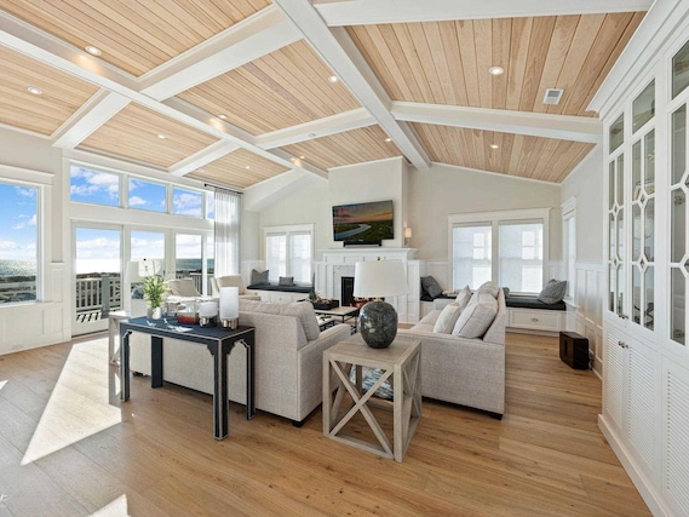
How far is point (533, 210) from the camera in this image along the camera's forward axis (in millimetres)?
5790

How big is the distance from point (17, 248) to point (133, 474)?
4.44 m

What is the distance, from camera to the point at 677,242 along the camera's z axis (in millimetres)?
1584

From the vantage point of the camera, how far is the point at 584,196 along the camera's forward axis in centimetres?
425

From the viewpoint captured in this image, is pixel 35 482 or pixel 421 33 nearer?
pixel 35 482

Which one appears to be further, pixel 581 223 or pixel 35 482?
pixel 581 223

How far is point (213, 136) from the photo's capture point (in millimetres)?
4960

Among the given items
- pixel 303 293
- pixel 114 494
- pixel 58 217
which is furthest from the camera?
pixel 303 293

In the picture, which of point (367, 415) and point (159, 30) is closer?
point (367, 415)

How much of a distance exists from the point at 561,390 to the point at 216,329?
3.29 metres

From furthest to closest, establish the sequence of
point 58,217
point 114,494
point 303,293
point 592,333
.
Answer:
point 303,293, point 58,217, point 592,333, point 114,494

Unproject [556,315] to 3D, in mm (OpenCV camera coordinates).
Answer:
(3330, 899, 5136)

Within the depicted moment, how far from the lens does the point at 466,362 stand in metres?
2.70

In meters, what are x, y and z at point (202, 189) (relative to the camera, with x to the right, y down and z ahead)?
(-3.27, -1.59, 7.21)

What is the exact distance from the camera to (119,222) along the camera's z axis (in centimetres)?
558

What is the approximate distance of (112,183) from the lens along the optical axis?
5.57 m

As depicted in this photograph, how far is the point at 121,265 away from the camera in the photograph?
566 cm

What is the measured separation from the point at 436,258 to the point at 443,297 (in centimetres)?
91

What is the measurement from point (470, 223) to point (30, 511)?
652 centimetres

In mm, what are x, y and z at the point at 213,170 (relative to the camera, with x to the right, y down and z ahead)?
(-2762, -1858, 6605)

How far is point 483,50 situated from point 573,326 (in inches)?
163

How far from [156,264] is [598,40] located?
5.94m

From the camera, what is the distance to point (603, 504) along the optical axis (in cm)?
174
